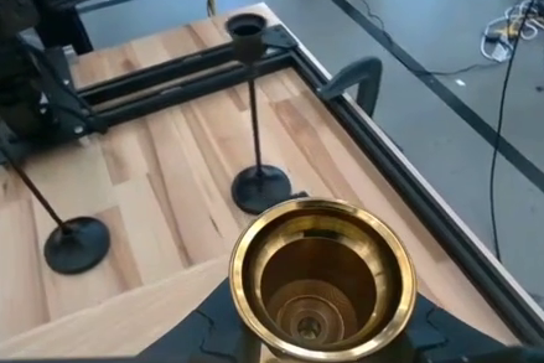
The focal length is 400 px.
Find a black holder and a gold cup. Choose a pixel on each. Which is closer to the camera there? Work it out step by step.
Black holder: pixel (260, 185), depth: about 46.8 cm
Gold cup: pixel (321, 270), depth: about 9.5 cm
Comparison: 9.5 < 46.8
Answer: gold cup
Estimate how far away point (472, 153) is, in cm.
161.6
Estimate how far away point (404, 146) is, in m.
1.649
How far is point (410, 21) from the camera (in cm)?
219.9
